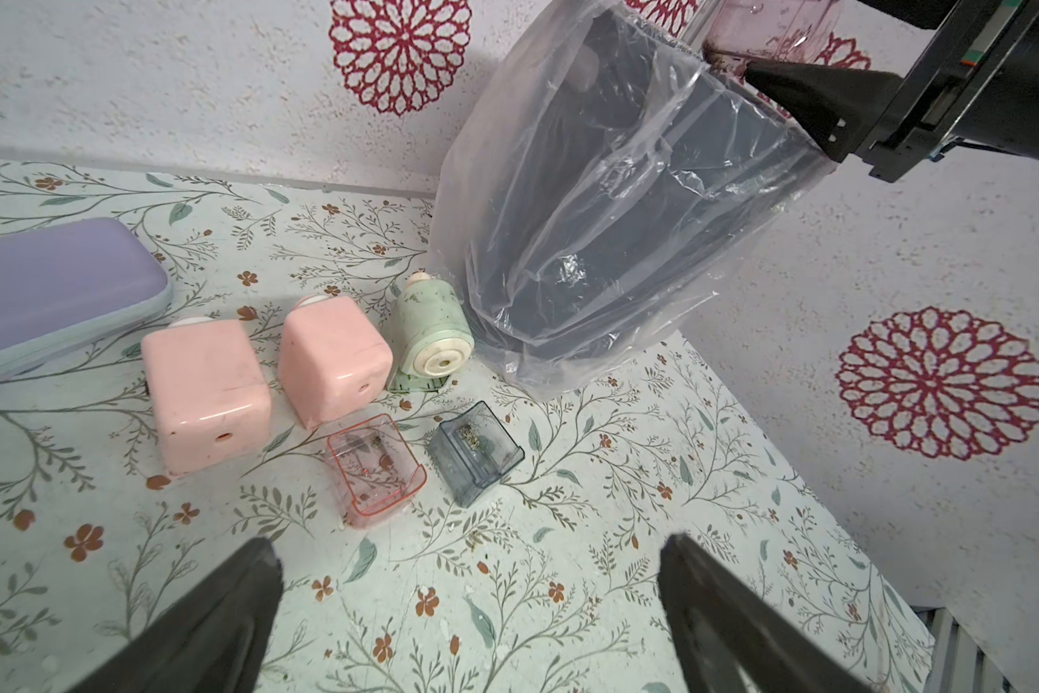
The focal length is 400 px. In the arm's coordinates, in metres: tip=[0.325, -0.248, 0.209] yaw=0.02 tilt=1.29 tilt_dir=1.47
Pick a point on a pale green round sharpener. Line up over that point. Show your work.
Pale green round sharpener: at (433, 332)
Going straight down, the gripper lands at: (334, 676)
Error right in the image ~ 0.013 m
Error up in the image ~ 0.179 m
Image right, in the arm's axes = (cos(yaw), sin(yaw)) = (cos(0.02), sin(0.02)) = (1.000, 0.020)
Image up, in the arm's axes = (-sin(yaw), cos(yaw)) = (-0.020, 1.000)
Move = error right * image right + error up * image up = 0.013 * (1.000, 0.020) + 0.179 * (-0.020, 1.000) = (0.009, 0.179) m
Goal = tip + move = (0.325, -0.248) + (0.009, 0.179) = (0.334, -0.069) m
Distance to move = sqrt(0.009**2 + 0.179**2) = 0.179 m
Lined up before moving (within 0.02 m)? 0.179 >= 0.02, so no
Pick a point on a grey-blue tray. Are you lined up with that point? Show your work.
Grey-blue tray: at (473, 452)
Going straight down, the gripper lands at: (334, 676)
Error right in the image ~ 0.074 m
Error up in the image ~ 0.136 m
Image right, in the arm's axes = (cos(yaw), sin(yaw)) = (cos(0.02), sin(0.02)) = (1.000, 0.020)
Image up, in the arm's axes = (-sin(yaw), cos(yaw)) = (-0.020, 1.000)
Move = error right * image right + error up * image up = 0.074 * (1.000, 0.020) + 0.136 * (-0.020, 1.000) = (0.071, 0.137) m
Goal = tip + move = (0.325, -0.248) + (0.071, 0.137) = (0.396, -0.111) m
Distance to move = sqrt(0.071**2 + 0.137**2) = 0.154 m
Lined up (within 0.02 m)? 0.154 >= 0.02, so no
